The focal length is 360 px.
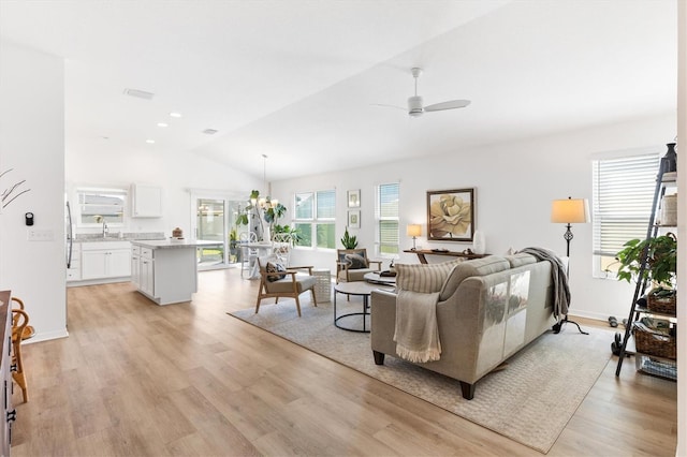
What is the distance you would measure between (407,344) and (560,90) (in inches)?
128

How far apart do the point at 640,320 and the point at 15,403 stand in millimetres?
4876

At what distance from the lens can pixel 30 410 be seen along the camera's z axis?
7.75ft

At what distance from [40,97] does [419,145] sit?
197 inches

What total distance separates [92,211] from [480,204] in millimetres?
7609

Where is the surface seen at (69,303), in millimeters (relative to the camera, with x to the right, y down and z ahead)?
(-4177, 1136, 5461)

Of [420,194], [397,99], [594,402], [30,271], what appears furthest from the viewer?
[420,194]

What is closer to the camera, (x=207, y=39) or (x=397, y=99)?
(x=207, y=39)

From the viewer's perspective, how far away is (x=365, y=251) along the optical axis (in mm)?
6473

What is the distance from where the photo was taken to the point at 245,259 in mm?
9523

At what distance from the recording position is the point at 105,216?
764 centimetres

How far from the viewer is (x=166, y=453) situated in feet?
6.36

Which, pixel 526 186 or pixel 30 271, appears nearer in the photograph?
pixel 30 271

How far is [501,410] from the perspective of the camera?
7.75 ft

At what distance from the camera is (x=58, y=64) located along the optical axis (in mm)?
3824

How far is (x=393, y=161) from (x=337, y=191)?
171 centimetres

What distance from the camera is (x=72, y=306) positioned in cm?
525

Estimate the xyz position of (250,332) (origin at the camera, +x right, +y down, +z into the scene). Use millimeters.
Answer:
(-1035, 1155, 3996)

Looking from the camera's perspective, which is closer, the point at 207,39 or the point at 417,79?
the point at 207,39

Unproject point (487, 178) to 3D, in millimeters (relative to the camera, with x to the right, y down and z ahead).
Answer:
(2253, -779, 5594)

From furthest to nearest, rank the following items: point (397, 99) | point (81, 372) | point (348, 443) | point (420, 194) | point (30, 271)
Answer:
point (420, 194) → point (397, 99) → point (30, 271) → point (81, 372) → point (348, 443)

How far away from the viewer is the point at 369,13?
117 inches

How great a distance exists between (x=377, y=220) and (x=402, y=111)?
9.12ft
